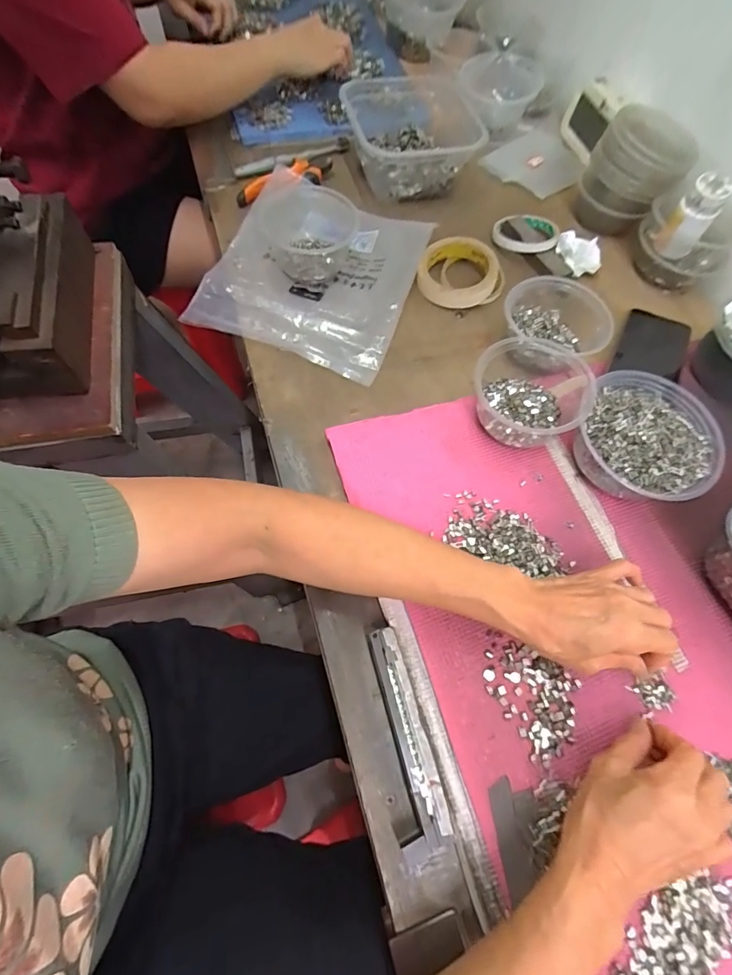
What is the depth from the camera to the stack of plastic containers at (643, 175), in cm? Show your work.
Edges: (671, 117), (589, 230)
Actual size parallel to the image plane: about 18.8 cm
Apparent size = sqrt((671 - 589)^2 + (230 - 117)^2) = 140 px
Focal length: about 440 px
Depth = focal length * actual size / apparent size = 440 * 18.8 / 140 = 59.1 cm
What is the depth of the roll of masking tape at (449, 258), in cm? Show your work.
Edges: (416, 276), (503, 276)
Actual size parallel to the image plane: about 11.1 cm
Apparent size = 503 - 416 = 87 px
Depth = focal length * actual size / apparent size = 440 * 11.1 / 87 = 56.1 cm
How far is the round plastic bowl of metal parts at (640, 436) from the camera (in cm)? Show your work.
Edges: (573, 442), (724, 442)
Actual size parallel to the image plane: about 15.1 cm
Apparent size = 724 - 573 = 151 px
Depth = focal length * actual size / apparent size = 440 * 15.1 / 151 = 44.0 cm
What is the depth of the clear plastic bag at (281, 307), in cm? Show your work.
Edges: (206, 274), (392, 339)
Actual size parallel to the image plane: about 24.3 cm
Apparent size = sqrt((392 - 206)^2 + (339 - 274)^2) = 197 px
Depth = focal length * actual size / apparent size = 440 * 24.3 / 197 = 54.3 cm
